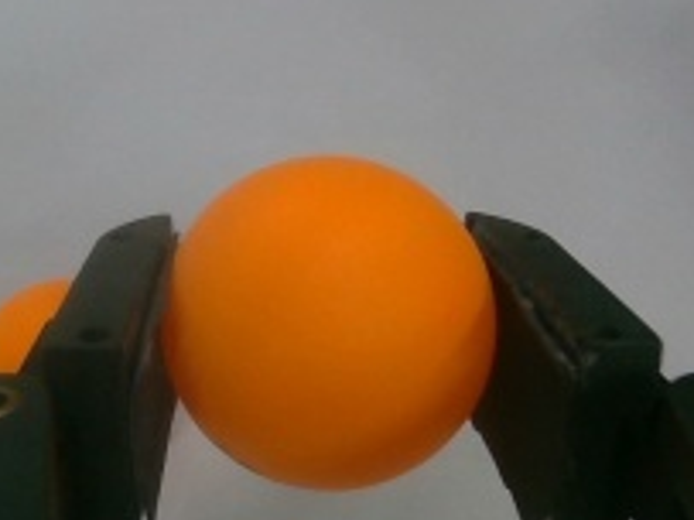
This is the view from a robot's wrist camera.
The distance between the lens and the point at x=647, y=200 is 272 mm.
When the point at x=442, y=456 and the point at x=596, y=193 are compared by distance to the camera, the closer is the point at x=442, y=456.
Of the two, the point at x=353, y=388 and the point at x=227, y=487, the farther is the point at x=227, y=487.
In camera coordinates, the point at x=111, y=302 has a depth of 71 mm.
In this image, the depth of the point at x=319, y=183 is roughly 76 mm.
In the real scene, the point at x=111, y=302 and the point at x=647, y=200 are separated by 239 mm, point to point.
